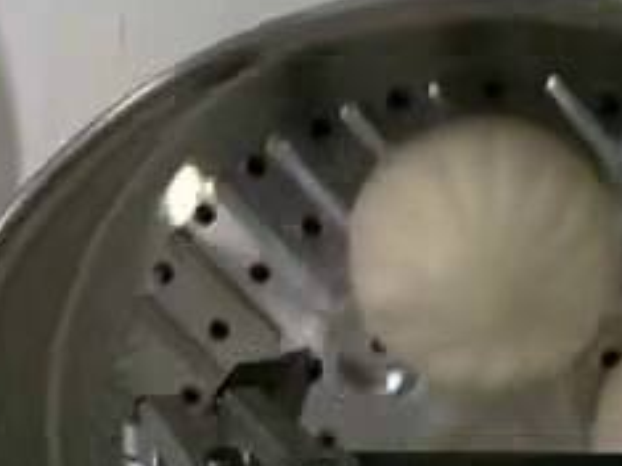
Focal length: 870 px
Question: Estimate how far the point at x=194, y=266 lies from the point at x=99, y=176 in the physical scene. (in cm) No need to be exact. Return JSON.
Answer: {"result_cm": 6}

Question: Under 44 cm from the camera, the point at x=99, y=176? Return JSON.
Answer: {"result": true}

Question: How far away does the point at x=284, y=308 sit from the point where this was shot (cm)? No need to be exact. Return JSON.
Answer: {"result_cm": 28}

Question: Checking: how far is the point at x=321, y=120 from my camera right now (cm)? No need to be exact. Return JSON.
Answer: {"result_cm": 26}

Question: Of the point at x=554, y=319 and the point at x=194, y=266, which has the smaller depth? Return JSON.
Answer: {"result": "point at x=554, y=319"}

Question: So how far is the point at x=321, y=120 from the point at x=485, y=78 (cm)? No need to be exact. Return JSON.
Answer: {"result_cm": 5}

